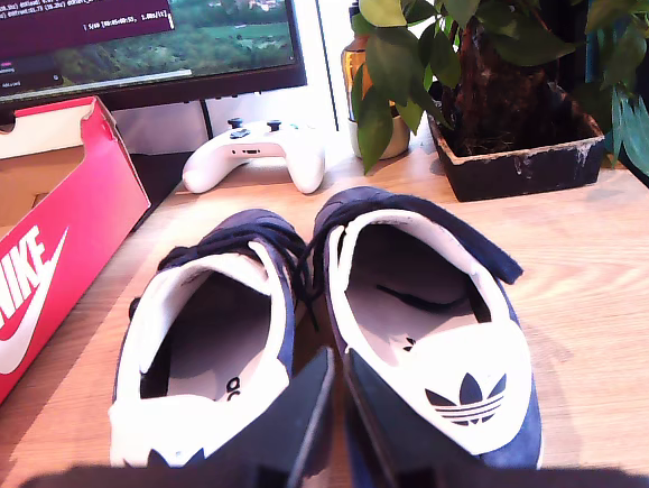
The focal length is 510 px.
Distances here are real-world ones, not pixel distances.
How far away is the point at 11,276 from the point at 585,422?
0.341 meters

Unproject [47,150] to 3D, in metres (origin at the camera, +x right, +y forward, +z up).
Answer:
(-0.263, 0.493, 0.089)

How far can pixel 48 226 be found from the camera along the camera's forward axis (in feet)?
1.169

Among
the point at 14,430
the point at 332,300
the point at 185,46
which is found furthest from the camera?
the point at 185,46

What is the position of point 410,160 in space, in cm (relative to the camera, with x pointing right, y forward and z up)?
(9.1, 53.6, 8.7)

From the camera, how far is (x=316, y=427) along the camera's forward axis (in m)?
0.096

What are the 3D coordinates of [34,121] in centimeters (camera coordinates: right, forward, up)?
(-26.7, 47.6, 11.2)

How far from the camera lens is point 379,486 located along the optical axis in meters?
0.084

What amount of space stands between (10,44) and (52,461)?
0.371 m

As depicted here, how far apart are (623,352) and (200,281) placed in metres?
0.238

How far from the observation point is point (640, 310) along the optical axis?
30.7 cm

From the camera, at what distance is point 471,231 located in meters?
0.247

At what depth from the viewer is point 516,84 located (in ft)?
1.477

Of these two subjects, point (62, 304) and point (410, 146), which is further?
point (410, 146)

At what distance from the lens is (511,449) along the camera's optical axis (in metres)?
0.186

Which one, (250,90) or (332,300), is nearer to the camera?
(332,300)

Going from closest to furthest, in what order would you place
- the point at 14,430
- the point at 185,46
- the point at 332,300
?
the point at 332,300, the point at 14,430, the point at 185,46

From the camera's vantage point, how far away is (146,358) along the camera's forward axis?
23.8cm

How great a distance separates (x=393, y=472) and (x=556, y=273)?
0.310 meters

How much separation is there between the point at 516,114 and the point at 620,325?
0.775 feet

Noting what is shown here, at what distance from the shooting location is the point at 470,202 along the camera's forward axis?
445mm

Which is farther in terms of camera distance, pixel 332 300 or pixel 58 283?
pixel 58 283
